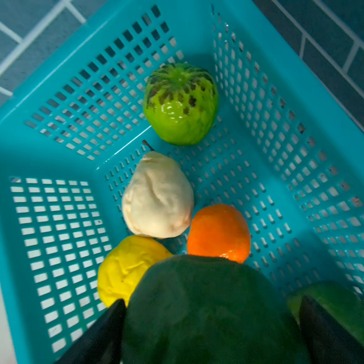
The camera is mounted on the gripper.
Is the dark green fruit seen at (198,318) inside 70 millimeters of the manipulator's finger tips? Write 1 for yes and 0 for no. 1
